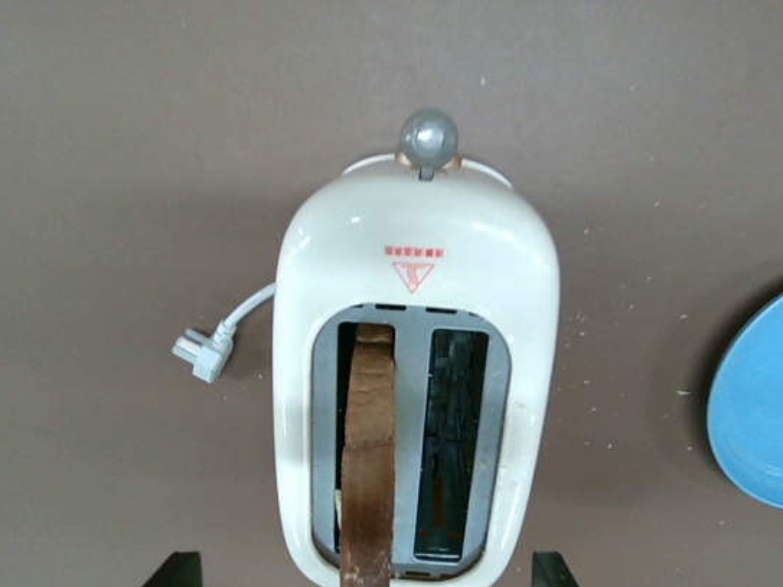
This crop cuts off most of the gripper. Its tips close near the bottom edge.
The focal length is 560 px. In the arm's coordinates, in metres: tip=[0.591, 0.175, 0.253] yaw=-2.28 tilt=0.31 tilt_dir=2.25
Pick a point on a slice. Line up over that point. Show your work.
Slice: pixel (366, 476)
Where the gripper would land: (379, 494)
Gap right in the picture ≈ -0.005 m
Gap up in the picture ≈ 0.005 m
Picture right, in the arm's axes = (cos(yaw), sin(yaw)) = (cos(-2.28), sin(-2.28)) = (-0.651, -0.759)
Picture up, in the arm's axes = (-sin(yaw), cos(yaw)) = (0.759, -0.651)
Move = gap right × picture right + gap up × picture up = -0.005 × (-0.651, -0.759) + 0.005 × (0.759, -0.651) = (0.007, 0.001) m
New position = tip + move = (0.591, 0.175) + (0.007, 0.001) = (0.598, 0.176) m
Distance to move = √(0.007² + 0.001²) = 0.007 m
Lined up before the move (within 0.02 m)? 0.007 < 0.02, so yes
